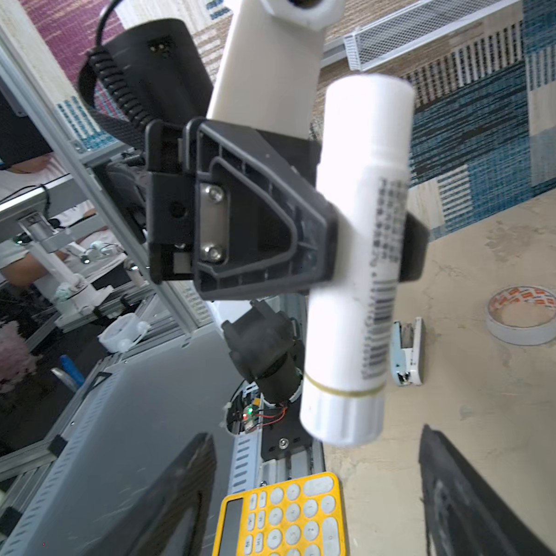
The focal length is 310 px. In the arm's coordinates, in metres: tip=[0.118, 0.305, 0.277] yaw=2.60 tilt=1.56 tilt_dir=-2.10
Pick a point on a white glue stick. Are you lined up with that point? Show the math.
White glue stick: pixel (368, 105)
Going straight down, the gripper lands at: (315, 453)
Offset right in the picture ≈ 0.043 m
Offset up in the picture ≈ 0.024 m
Picture right, in the arm's axes = (cos(yaw), sin(yaw)) = (cos(2.60), sin(2.60)) = (-0.857, 0.516)
Picture up, in the arm's axes = (-sin(yaw), cos(yaw)) = (-0.516, -0.857)
Move = offset right * picture right + offset up * picture up = 0.043 * (-0.857, 0.516) + 0.024 * (-0.516, -0.857) = (-0.049, 0.002) m
New position = tip + move = (0.118, 0.305) + (-0.049, 0.002) = (0.069, 0.307) m
Distance to move = sqrt((-0.049)^2 + 0.002^2) = 0.049 m
Lined up (within 0.02 m)? 0.049 >= 0.02, so no
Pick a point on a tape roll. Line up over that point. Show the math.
Tape roll: pixel (535, 334)
Going straight down, the gripper lands at: (315, 453)
Offset right in the picture ≈ 0.200 m
Offset up in the picture ≈ 0.250 m
Picture right, in the arm's axes = (cos(yaw), sin(yaw)) = (cos(2.60), sin(2.60)) = (-0.857, 0.516)
Picture up, in the arm's axes = (-sin(yaw), cos(yaw)) = (-0.516, -0.857)
Move = offset right * picture right + offset up * picture up = 0.200 * (-0.857, 0.516) + 0.250 * (-0.516, -0.857) = (-0.300, -0.111) m
New position = tip + move = (0.118, 0.305) + (-0.300, -0.111) = (-0.182, 0.194) m
Distance to move = sqrt((-0.300)^2 + (-0.111)^2) = 0.320 m
Already lined up (within 0.02 m)? 0.320 >= 0.02, so no
